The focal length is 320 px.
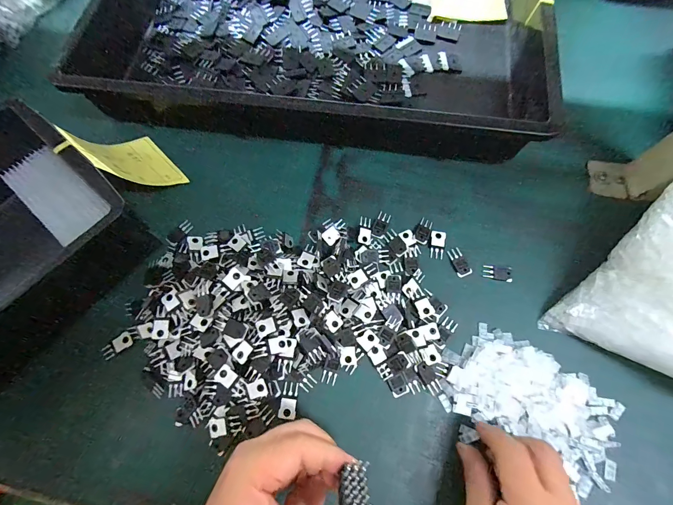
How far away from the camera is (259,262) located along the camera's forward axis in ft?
1.062

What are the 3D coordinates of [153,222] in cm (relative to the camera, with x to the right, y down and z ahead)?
(-20.7, -3.4, 36.5)

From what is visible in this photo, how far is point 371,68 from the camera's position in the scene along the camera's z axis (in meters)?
0.428

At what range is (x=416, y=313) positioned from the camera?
32.2 centimetres

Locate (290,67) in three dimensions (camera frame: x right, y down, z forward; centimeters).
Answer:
(-6.3, -25.1, 43.7)

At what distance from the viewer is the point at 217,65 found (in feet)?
1.448

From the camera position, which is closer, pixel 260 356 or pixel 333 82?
pixel 260 356

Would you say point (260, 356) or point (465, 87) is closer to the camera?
point (260, 356)

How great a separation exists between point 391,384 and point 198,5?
59.5cm

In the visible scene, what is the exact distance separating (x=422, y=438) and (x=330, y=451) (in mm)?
110

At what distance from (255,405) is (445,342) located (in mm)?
190

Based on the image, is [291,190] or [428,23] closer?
[291,190]

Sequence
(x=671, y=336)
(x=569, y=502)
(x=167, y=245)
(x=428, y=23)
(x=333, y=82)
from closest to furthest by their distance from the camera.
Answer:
1. (x=569, y=502)
2. (x=671, y=336)
3. (x=167, y=245)
4. (x=333, y=82)
5. (x=428, y=23)

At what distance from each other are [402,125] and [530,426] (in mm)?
335

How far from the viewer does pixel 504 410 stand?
29.2 cm

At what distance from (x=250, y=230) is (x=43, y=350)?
24.3cm

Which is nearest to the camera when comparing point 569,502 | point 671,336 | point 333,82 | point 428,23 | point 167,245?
point 569,502

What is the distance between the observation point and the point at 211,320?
0.297 m

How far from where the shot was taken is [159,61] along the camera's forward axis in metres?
0.449

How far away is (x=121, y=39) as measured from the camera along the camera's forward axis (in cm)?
46.4

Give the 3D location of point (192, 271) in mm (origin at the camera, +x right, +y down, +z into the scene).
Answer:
(-143, 19, 322)

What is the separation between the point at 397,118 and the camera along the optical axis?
0.384 m

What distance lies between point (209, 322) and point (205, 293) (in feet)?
0.089
